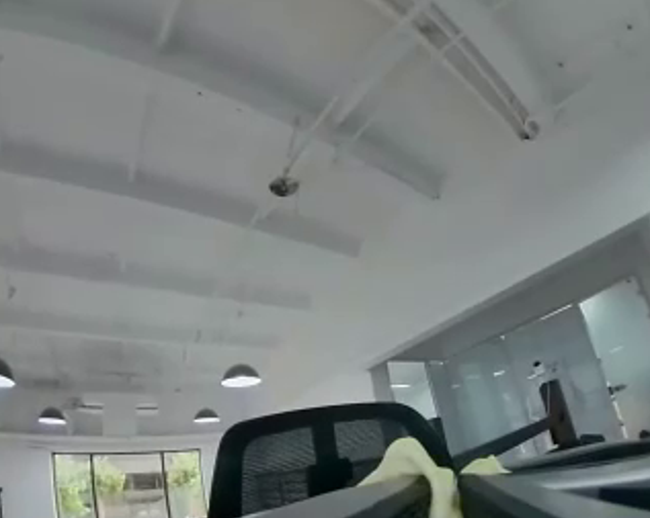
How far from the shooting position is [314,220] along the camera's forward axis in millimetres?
3911

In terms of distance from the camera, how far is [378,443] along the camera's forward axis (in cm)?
42.7

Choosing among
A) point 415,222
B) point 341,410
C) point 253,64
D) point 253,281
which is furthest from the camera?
point 253,281

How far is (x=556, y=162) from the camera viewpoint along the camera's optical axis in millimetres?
2171

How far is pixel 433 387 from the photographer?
4574 mm

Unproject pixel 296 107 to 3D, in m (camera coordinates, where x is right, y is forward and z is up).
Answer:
(-0.286, 2.656, 1.262)

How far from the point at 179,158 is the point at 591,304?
509.3 centimetres

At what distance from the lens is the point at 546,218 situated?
7.081ft

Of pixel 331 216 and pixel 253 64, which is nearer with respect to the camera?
pixel 253 64

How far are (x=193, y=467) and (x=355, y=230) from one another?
20.280 ft

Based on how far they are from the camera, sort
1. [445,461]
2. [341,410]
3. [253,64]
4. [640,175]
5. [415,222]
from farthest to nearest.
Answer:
[415,222] → [253,64] → [640,175] → [341,410] → [445,461]

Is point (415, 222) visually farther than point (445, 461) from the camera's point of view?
Yes

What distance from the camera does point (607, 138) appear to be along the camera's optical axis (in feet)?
5.885

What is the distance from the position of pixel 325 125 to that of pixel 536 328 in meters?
3.788

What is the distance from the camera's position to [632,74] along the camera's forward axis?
1656 millimetres

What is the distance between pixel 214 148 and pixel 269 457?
308.5 centimetres

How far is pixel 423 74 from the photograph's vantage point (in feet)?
7.678

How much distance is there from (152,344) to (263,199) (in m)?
3.457

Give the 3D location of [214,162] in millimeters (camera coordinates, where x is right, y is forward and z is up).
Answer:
(-1090, 3167, 934)

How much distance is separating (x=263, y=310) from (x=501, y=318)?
144.21 inches

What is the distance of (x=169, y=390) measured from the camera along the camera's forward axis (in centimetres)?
610.7

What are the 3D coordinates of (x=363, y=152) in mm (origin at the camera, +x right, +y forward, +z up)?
(320, 2893, 989)
